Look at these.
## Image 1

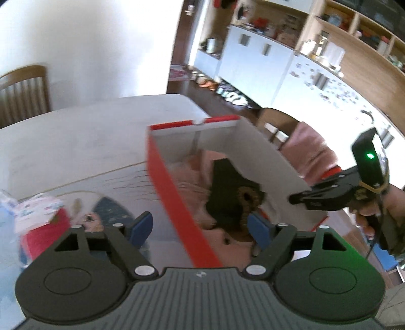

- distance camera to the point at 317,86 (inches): 56
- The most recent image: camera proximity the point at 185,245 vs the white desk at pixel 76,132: point at 185,245
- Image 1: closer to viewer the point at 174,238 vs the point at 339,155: point at 174,238
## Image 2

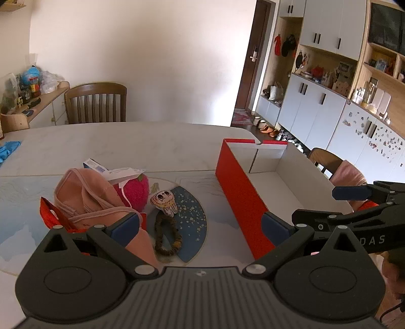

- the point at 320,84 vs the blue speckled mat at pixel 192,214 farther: point at 320,84
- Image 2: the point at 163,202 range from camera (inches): 14
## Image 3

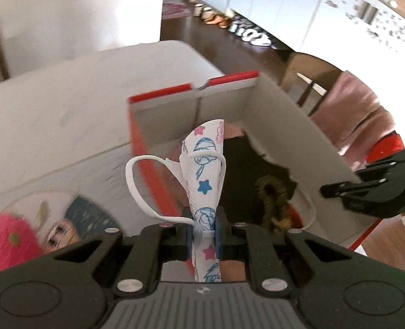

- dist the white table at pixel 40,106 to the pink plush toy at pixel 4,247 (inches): 12
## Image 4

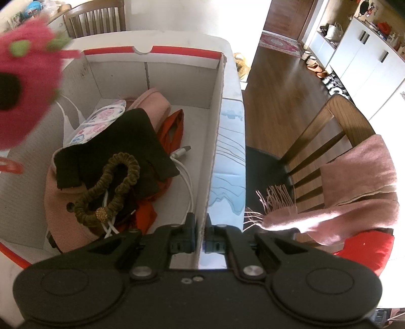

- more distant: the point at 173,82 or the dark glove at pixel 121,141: point at 173,82
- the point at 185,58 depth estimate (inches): 8
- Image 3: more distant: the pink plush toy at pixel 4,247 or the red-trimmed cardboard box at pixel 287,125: red-trimmed cardboard box
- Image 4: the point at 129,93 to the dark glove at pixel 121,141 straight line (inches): 5
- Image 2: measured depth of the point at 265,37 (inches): 96
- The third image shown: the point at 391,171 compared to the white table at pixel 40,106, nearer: point at 391,171
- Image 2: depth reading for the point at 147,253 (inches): 9
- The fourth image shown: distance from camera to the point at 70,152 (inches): 7
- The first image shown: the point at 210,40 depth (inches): 94
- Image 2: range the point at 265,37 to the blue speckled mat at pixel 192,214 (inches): 128
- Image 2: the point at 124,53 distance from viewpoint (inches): 40
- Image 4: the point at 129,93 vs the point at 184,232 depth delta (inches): 7
